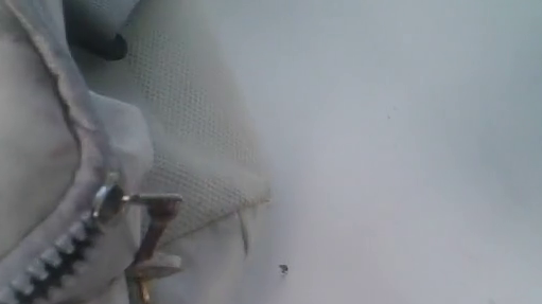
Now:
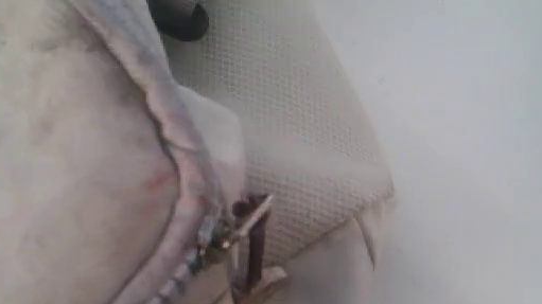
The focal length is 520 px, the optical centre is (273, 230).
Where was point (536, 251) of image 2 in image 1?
[344, 228]
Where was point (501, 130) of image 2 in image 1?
[330, 132]
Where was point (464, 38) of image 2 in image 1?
[310, 55]
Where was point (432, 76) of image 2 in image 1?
[279, 83]
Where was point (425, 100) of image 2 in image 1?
[272, 101]
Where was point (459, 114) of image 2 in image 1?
[298, 116]
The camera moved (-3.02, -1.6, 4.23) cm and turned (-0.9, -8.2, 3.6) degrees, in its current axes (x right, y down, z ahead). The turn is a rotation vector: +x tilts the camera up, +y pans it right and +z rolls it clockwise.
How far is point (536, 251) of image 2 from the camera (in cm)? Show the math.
In image 1: (344, 228)
Lens distortion: small
Corrected for the turn = (344, 228) rotated by (0.9, 8.2, -3.6) degrees = (421, 213)
Parallax in x = 421 − 536 = -115 px
Pixels from centre = 421 − 273 = 148 px
Depth = (focal length × move right − pixels from centre × move ahead) / parallax = (520 × (-3.02) − 148 × 4.23) / (-115) = (-1570.4 − 626.04) / (-115) = -2196.44 / (-115) = 19.1 cm
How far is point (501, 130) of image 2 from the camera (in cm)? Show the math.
In image 1: (330, 132)
Lens distortion: small
Corrected for the turn = (330, 132) rotated by (0.9, 8.2, -3.6) degrees = (401, 115)
Parallax in x = 401 − 501 = -100 px
Pixels from centre = 401 − 273 = 128 px
Depth = (focal length × move right − pixels from centre × move ahead) / parallax = (520 × (-3.02) − 128 × 4.23) / (-100) = (-1570.4 − 541.44) / (-100) = -2111.84 / (-100) = 21.1 cm
